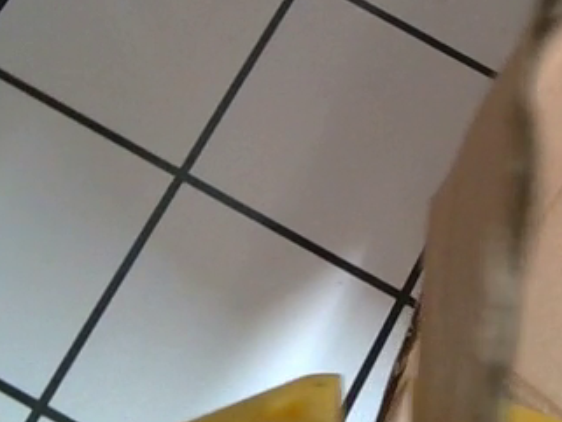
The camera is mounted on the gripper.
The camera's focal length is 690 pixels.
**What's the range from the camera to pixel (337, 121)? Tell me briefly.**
Estimated at 0.281 metres.

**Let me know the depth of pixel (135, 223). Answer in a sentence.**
Pixel (135, 223) sits about 0.279 metres away.

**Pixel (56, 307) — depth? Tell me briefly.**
Estimated at 0.277 metres.

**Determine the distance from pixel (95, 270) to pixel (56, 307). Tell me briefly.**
Somewhere around 0.019 metres.

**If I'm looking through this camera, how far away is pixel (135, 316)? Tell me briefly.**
Around 0.276 metres.

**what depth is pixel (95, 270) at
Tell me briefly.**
Somewhere near 0.278 metres.

